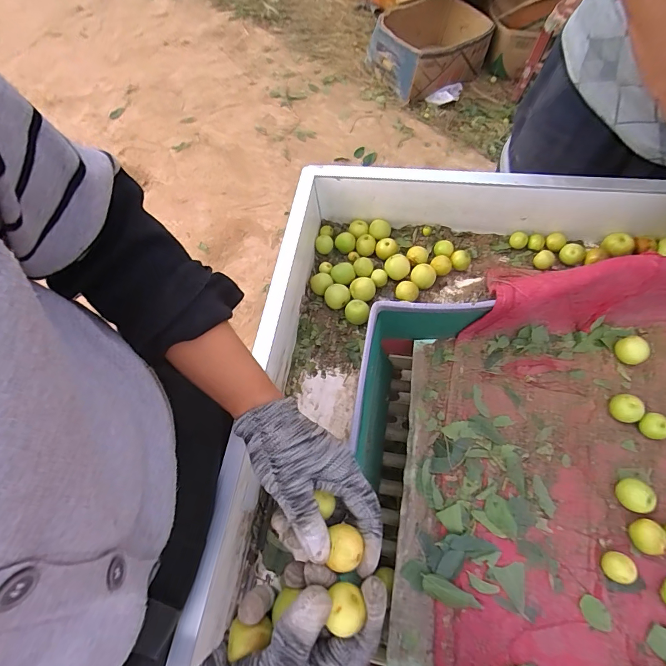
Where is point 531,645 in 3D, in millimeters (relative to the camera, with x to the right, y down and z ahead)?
(195, 307, 384)

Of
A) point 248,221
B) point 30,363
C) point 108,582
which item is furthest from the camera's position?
point 248,221

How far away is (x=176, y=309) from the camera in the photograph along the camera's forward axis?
0.297m

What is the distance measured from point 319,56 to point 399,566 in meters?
2.119

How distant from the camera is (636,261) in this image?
1.448 ft

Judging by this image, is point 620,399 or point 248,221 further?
point 248,221

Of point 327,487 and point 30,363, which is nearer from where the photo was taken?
point 30,363

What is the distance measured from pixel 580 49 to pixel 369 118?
1.289 metres

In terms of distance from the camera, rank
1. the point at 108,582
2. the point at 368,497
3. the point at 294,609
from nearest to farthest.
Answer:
the point at 108,582 → the point at 294,609 → the point at 368,497

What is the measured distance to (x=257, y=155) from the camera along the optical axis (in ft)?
5.383

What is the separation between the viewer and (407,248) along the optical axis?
1.951ft

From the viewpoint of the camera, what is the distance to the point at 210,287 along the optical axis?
31.5cm

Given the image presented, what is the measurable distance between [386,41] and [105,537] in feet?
6.234

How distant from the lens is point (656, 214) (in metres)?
0.499

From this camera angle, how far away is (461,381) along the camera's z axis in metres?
0.503

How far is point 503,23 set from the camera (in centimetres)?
158.0

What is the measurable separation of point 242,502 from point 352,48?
2071 millimetres

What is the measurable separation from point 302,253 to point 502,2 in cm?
170.9

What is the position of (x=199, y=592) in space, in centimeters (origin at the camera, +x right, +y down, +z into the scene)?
(-12.1, 23.5, 35.3)

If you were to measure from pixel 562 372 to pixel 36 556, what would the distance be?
0.523 meters

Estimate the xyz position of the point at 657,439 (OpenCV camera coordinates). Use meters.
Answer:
(0.364, 0.119, 0.439)

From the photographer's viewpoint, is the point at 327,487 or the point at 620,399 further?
the point at 620,399

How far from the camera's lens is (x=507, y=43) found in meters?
1.597
